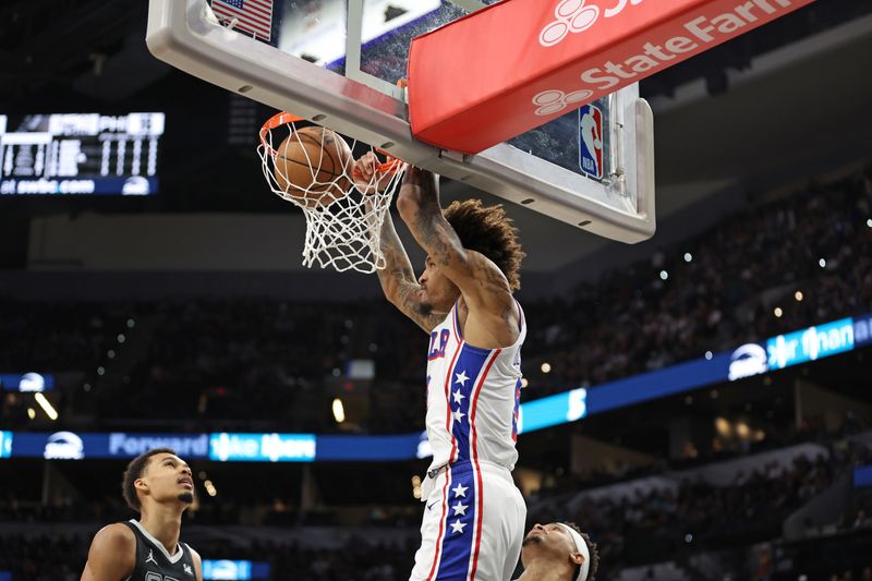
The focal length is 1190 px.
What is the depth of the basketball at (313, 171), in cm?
425.4
